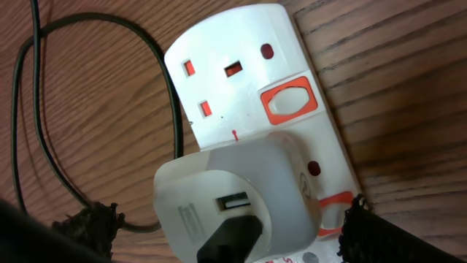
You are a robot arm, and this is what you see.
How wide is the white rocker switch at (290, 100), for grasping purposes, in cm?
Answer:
about 1.1 cm
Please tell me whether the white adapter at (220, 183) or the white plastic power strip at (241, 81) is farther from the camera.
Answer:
the white plastic power strip
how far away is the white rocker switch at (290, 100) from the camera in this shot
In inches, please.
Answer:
about 4.1 in
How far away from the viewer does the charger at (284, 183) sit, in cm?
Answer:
about 7.8 cm
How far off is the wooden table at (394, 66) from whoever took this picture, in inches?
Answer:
about 4.1 in
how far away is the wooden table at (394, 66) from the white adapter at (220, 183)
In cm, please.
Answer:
about 9.1 cm
